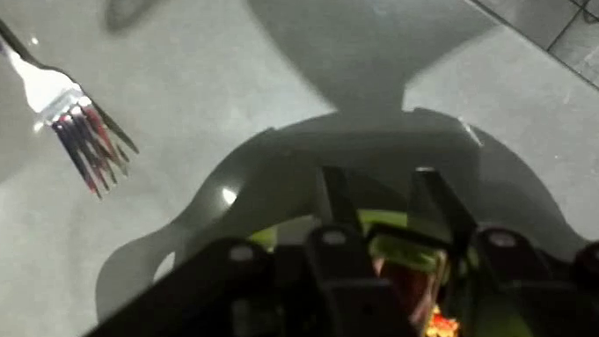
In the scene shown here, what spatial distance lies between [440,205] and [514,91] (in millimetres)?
165

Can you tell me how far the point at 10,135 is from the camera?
322 mm

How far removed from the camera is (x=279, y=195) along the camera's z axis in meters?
0.32

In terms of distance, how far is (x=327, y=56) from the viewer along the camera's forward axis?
29.9 centimetres

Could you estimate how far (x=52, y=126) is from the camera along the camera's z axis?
316 mm

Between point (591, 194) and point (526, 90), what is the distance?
0.188 feet

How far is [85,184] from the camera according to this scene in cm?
32.4

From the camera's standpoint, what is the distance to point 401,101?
0.30 metres

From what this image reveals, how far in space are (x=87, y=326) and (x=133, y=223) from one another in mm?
65

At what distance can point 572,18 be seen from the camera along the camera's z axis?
3.789 feet

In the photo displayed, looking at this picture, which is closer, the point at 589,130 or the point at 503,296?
the point at 503,296

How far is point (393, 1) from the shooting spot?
291 millimetres

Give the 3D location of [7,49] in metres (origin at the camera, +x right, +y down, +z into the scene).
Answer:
(-0.141, -0.057, 0.303)

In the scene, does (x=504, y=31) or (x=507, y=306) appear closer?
(x=507, y=306)

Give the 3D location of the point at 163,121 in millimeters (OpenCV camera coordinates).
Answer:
(-67, -23, 313)

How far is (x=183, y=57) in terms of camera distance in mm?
305

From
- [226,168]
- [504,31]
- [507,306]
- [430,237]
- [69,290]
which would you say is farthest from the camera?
[69,290]

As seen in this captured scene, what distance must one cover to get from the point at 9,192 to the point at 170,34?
120 mm

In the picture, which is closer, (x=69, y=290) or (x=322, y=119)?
(x=322, y=119)

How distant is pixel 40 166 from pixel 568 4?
1.06m

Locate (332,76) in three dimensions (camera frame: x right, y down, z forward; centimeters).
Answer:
(1.5, -4.3, 30.1)

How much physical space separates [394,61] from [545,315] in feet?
0.69

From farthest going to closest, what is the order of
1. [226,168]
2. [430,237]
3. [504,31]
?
[226,168], [504,31], [430,237]
